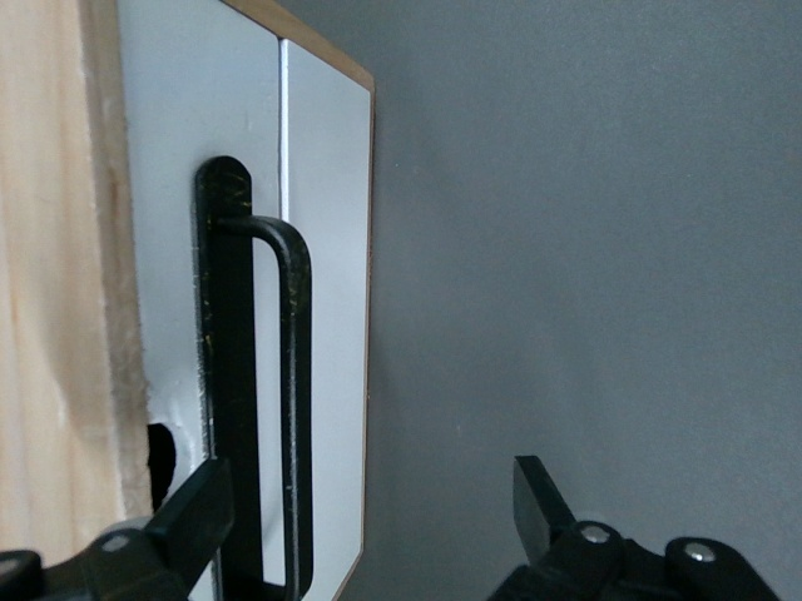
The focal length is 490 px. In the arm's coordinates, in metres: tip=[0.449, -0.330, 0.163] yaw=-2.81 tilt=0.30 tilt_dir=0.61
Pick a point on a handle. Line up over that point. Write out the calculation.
Handle: pixel (295, 401)
Where the gripper would land: (463, 356)
Error right in the picture ≈ -0.034 m
Error up in the picture ≈ 0.024 m, after correcting for the viewing angle (in raw pixels, the point is below the landing spot)
Picture right, in the arm's axes = (cos(yaw), sin(yaw)) = (cos(-2.81), sin(-2.81)) = (-0.946, -0.326)
Picture up, in the arm's axes = (-sin(yaw), cos(yaw)) = (0.326, -0.946)
Move = error right × picture right + error up × picture up = -0.034 × (-0.946, -0.326) + 0.024 × (0.326, -0.946) = (0.040, -0.012) m
New position = tip + move = (0.449, -0.330) + (0.040, -0.012) = (0.489, -0.342) m
Length of the move = √(0.040² + (-0.012)²) = 0.042 m
Lined up before moving (within 0.02 m)? 0.042 ≥ 0.02, so no
